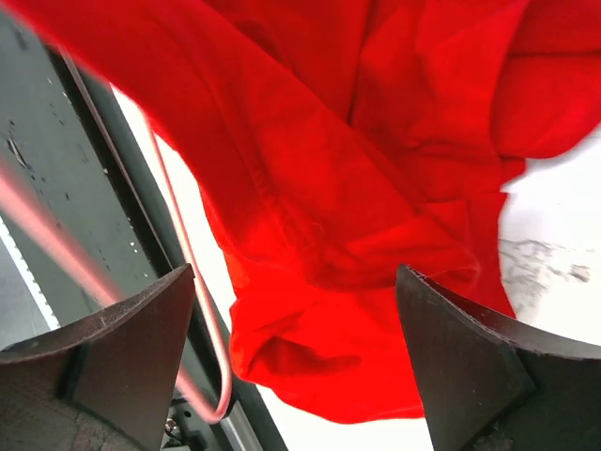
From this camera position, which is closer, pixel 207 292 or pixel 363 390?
pixel 363 390

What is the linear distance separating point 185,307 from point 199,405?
19.7cm

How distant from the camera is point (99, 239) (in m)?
0.284

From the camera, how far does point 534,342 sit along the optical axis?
0.075 metres

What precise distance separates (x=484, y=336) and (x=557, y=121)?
0.134m

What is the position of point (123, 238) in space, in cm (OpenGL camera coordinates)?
(-13.4, -0.9, -28.0)

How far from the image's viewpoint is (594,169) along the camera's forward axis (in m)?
0.192

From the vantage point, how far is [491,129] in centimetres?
16.1

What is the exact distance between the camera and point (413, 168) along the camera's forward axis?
18.3 centimetres

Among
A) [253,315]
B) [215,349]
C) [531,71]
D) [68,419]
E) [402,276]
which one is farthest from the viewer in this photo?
[215,349]

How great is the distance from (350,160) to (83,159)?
0.217m

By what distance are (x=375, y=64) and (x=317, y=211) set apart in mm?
79

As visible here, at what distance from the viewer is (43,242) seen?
297mm

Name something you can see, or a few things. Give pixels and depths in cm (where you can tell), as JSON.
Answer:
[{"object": "t-shirt", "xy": [357, 188], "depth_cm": 16.0}, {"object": "hanger wire", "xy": [209, 318]}]

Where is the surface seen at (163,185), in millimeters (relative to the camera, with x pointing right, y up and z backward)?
(-97, 29, -262)

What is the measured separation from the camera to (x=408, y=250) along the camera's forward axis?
16.3 centimetres

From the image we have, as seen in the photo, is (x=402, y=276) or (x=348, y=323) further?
(x=348, y=323)

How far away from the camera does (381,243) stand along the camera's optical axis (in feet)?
0.527
